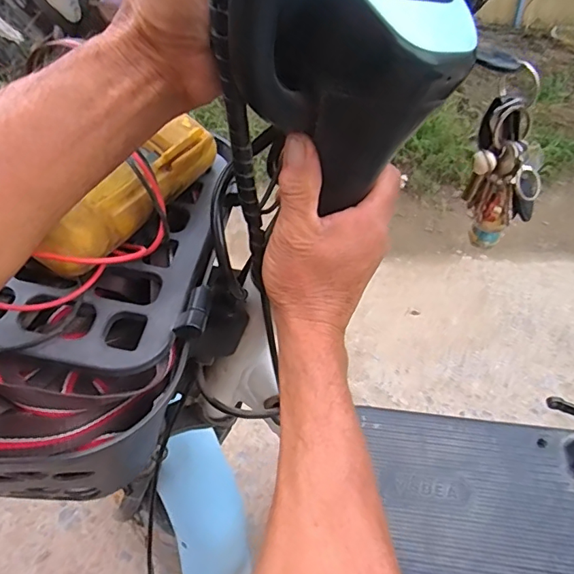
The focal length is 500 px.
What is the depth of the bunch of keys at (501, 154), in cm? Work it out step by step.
Opposite edges: (532, 64), (485, 249)
Real size: about 12.9 cm
Apparent size = sqrt((532 - 485)^2 + (249 - 64)^2) = 191 px
Distance from the camera = focal length * real size / apparent size = 500 * 12.9 / 191 = 33.8 cm
